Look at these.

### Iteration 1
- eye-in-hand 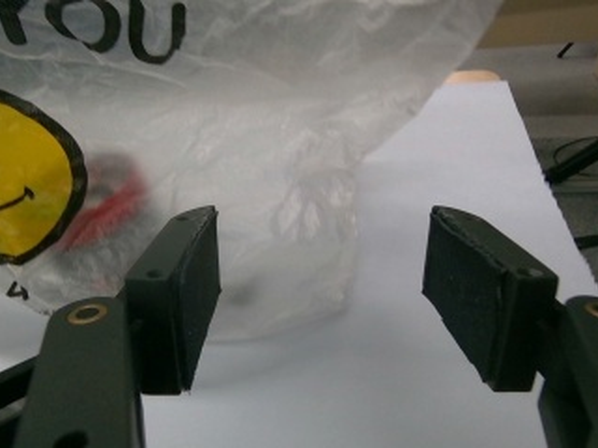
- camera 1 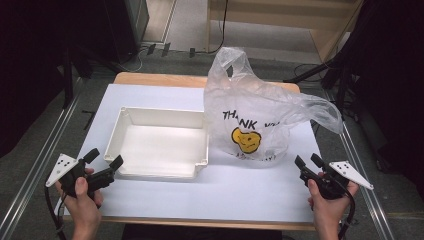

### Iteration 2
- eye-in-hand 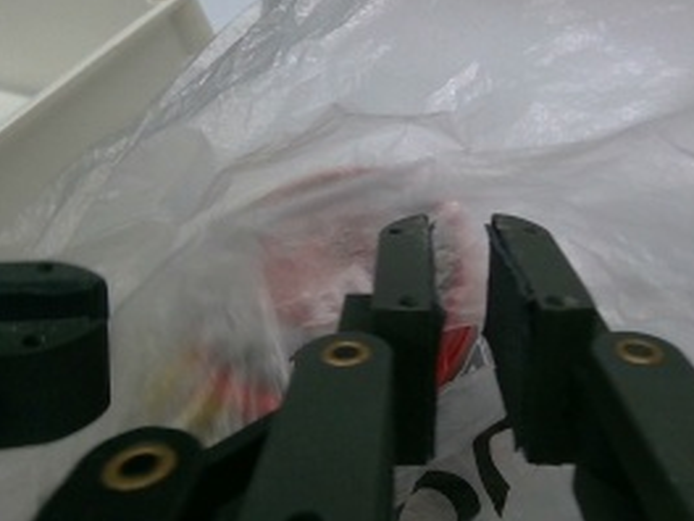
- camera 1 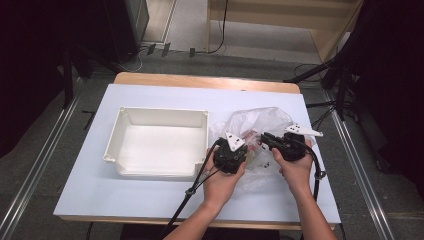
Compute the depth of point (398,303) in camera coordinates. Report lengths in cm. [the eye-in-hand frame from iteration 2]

7.8cm


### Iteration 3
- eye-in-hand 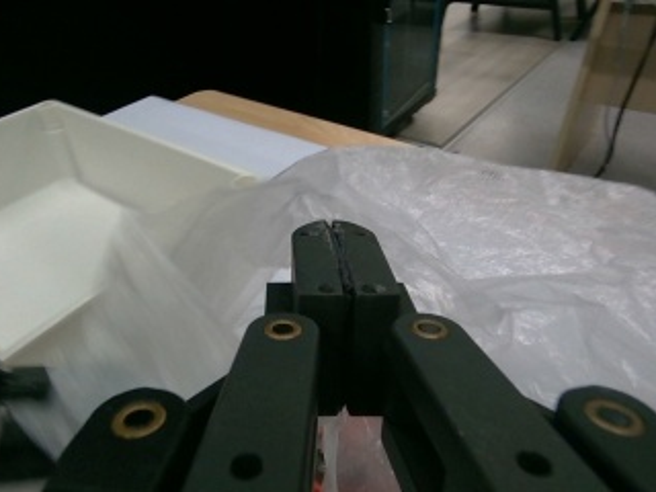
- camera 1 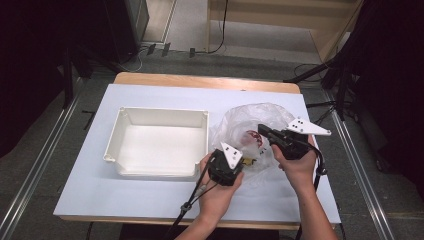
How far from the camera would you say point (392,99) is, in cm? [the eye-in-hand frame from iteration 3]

172.2cm

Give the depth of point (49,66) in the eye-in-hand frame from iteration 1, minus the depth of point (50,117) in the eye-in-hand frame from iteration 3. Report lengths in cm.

-25.7cm

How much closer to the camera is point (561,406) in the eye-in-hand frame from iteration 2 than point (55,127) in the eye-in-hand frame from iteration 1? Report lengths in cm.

10.1cm

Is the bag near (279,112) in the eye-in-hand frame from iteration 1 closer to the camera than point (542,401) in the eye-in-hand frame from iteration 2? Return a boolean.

False

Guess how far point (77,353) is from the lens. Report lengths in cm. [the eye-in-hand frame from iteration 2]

10.8cm

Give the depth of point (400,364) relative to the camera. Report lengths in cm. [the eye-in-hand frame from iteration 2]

7.8cm

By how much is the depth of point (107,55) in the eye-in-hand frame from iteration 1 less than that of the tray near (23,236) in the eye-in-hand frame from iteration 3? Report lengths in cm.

22.4cm

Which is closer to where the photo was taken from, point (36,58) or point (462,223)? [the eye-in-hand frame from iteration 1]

Point (462,223)

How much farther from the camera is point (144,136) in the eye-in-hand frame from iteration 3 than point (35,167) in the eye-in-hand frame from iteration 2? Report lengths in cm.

13.7cm

